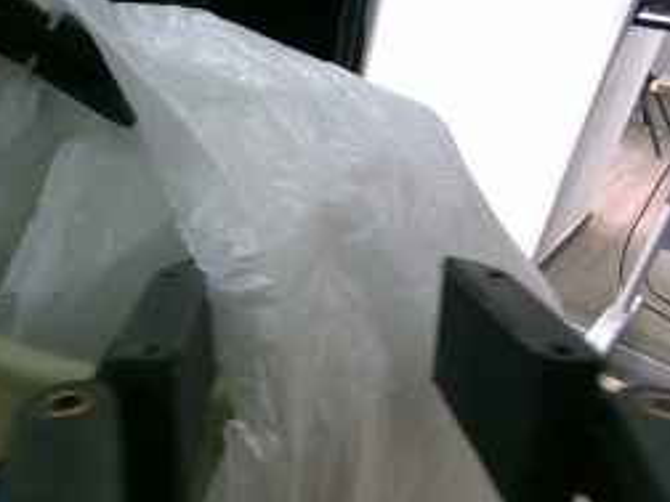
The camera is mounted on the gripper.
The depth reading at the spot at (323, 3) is 4.8 feet.
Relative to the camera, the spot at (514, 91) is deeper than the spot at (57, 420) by 5.4 feet.
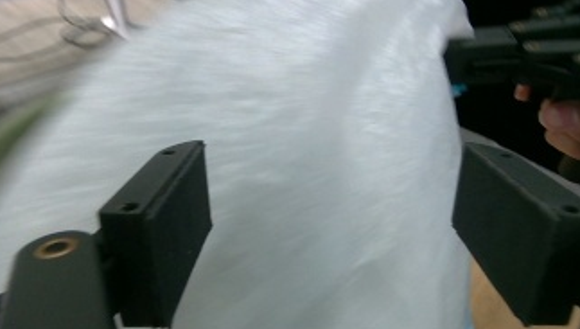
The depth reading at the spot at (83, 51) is 6.1 feet.
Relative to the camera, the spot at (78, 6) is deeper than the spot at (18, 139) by 6.4 feet.
